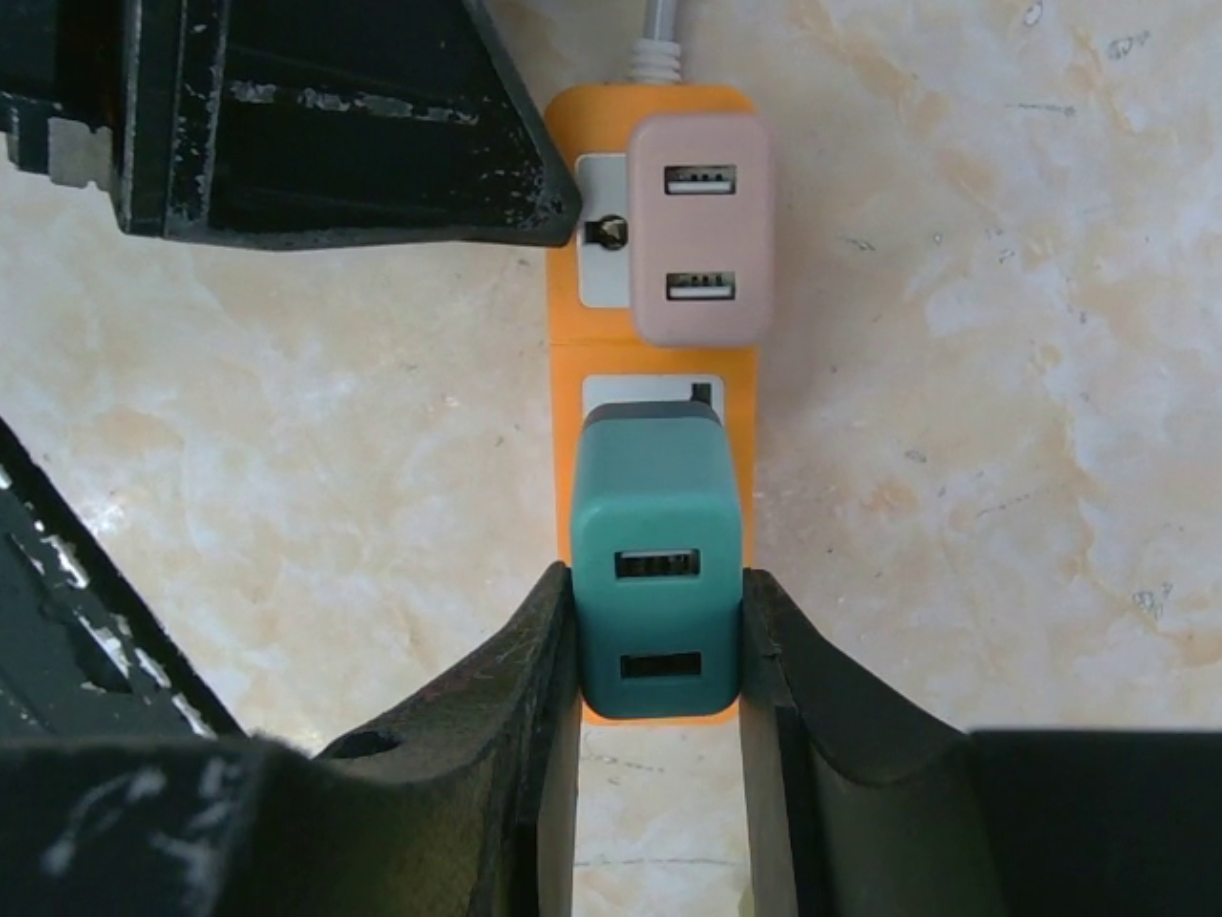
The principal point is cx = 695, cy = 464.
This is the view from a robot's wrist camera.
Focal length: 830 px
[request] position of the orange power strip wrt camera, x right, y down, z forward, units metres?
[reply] (-0.021, -0.075, 0.178)
